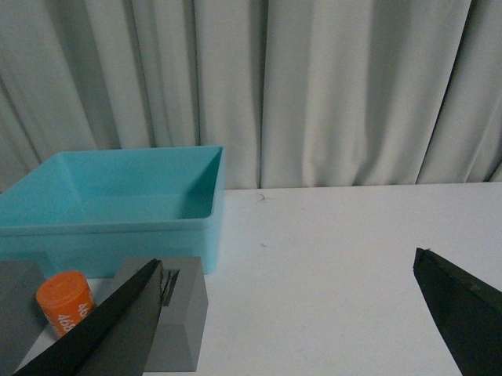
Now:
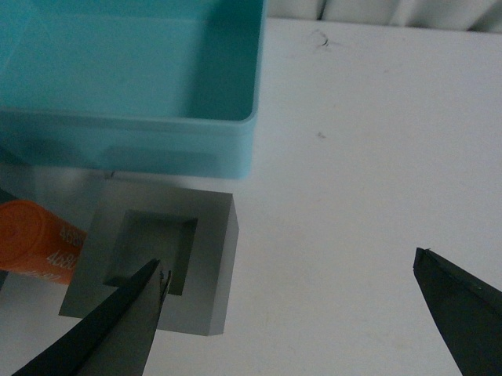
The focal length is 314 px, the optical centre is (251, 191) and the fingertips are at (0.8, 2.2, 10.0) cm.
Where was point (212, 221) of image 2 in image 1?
[188, 271]
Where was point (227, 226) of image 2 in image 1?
[197, 273]
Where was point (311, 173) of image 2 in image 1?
[258, 266]
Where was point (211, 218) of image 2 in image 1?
[187, 269]
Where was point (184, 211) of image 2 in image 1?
[171, 266]
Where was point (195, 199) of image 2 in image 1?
[178, 261]
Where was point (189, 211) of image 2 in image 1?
[174, 266]
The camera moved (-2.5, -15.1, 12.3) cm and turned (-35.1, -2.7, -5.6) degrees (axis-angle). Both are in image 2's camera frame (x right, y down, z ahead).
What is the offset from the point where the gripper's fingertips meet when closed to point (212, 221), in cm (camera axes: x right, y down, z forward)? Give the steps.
In image 1: (188, 271)
Lens distortion: small
With the camera's turn undone = (188, 271) rotated by (35.1, 2.7, 5.6) degrees = (204, 66)
Disparity in y = 66 - 221 = -155 px
Pixels from centre = 66 - 191 = -125 px
Depth = (focal length · move down - pixels from centre · move ahead) / disparity = (314 · (-15.1) - (-125) · 12.3) / (-155) = (-4741.4 - (-1537.5)) / (-155) = -3203.9 / (-155) = 20.7 cm
Right of the camera = (x - centre x) · depth / focal length = (212 - 251) · 20.7 / 314 = -2.6 cm
Down from the camera = (y - centre y) · depth / focal length = (221 - 191) · 20.7 / 314 = 2.0 cm
Offset = (right, down, depth) - fingertips = (-2.6, 2.0, 20.7) - (0.8, 2.2, 10.0) = (-3.4, -0.2, 10.7) cm
If I closed now, would that point be between the fingertips? no
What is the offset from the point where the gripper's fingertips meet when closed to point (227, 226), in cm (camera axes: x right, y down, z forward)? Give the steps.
In image 1: (197, 273)
Lens distortion: small
With the camera's turn undone = (197, 273) rotated by (35.1, 2.7, 5.6) degrees = (213, 69)
Disparity in y = 69 - 226 = -157 px
Pixels from centre = 69 - 191 = -122 px
Depth = (focal length · move down - pixels from centre · move ahead) / disparity = (314 · (-15.1) - (-122) · 12.3) / (-157) = (-4741.4 - (-1500.6)) / (-157) = -3240.8 / (-157) = 20.6 cm
Right of the camera = (x - centre x) · depth / focal length = (227 - 251) · 20.6 / 314 = -1.6 cm
Down from the camera = (y - centre y) · depth / focal length = (226 - 191) · 20.6 / 314 = 2.3 cm
Offset = (right, down, depth) - fingertips = (-1.6, 2.3, 20.6) - (0.8, 2.2, 10.0) = (-2.4, 0.1, 10.6) cm
If I closed now, would that point be between the fingertips? no
